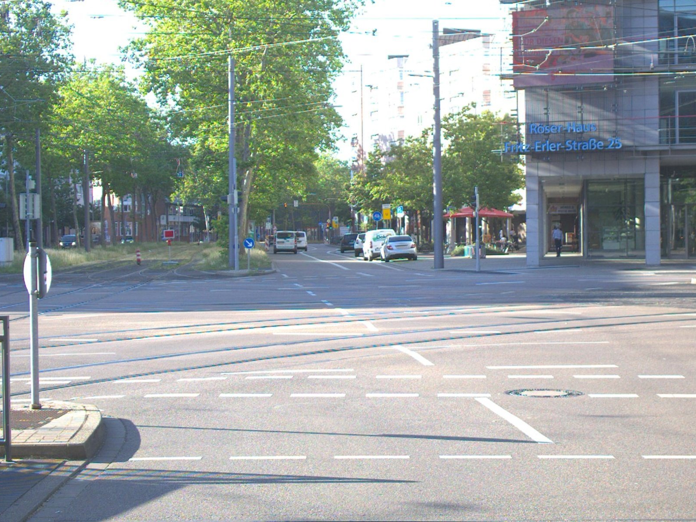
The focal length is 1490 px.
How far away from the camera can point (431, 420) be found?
40.8ft

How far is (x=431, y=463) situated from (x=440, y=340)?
39.4 feet

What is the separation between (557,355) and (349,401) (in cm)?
543

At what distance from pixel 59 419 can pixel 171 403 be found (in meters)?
2.19

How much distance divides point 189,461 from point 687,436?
3910mm

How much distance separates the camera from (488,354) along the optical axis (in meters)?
18.7

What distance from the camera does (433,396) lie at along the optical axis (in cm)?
1431

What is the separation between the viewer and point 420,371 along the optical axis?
16728mm

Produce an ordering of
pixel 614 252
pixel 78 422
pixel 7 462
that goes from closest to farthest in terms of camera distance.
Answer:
1. pixel 7 462
2. pixel 78 422
3. pixel 614 252

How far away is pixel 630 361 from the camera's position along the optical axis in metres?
17.7

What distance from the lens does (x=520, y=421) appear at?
488 inches

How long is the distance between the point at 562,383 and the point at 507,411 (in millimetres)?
2559

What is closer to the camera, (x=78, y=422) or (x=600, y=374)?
(x=78, y=422)

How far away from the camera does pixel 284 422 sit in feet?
40.3

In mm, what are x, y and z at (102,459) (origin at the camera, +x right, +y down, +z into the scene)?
(-1697, 1359, 10323)

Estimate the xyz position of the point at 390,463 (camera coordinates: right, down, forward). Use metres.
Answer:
(0.29, 1.36, 10.12)

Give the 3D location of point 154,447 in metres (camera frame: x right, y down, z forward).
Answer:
(-1.41, 1.35, 10.86)

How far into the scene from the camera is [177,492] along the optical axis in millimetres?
8919

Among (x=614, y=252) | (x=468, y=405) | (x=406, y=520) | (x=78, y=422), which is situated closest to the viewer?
(x=406, y=520)

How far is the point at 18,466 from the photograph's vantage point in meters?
9.96

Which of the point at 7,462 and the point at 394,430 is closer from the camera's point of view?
the point at 7,462

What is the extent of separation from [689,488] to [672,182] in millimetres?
54661

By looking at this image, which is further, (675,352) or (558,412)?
(675,352)
